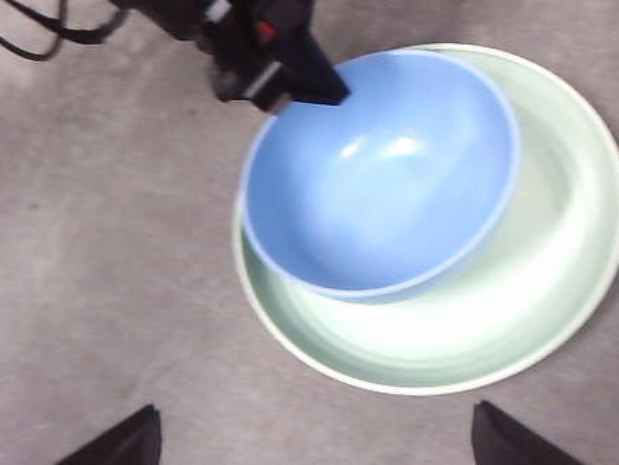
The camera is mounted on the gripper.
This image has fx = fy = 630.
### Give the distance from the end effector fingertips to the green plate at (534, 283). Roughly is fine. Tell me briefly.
229 millimeters, roughly.

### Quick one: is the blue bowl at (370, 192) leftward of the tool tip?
no

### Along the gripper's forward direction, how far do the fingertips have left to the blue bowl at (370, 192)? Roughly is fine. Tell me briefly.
244 millimeters along the approach axis.

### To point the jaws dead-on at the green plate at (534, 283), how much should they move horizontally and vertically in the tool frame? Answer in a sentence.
Move the gripper 112 millimeters to the right and 49 millimeters down.

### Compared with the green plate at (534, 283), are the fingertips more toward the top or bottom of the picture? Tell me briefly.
The fingertips are closer to the bottom edge than the green plate at (534, 283).

